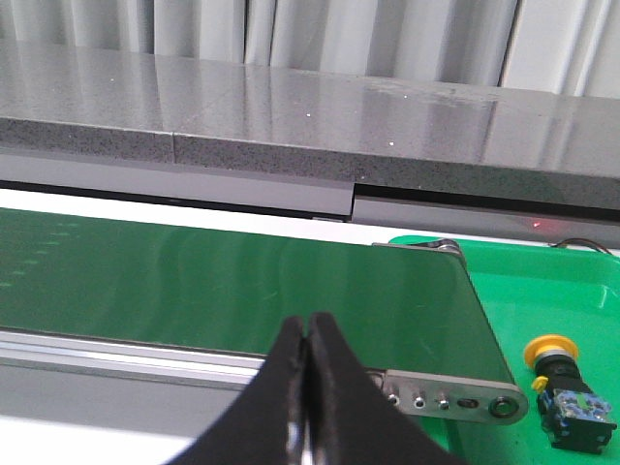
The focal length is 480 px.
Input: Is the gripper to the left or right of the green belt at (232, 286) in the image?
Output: right
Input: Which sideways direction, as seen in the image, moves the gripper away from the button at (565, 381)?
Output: left
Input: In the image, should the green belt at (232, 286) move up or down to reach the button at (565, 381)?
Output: down
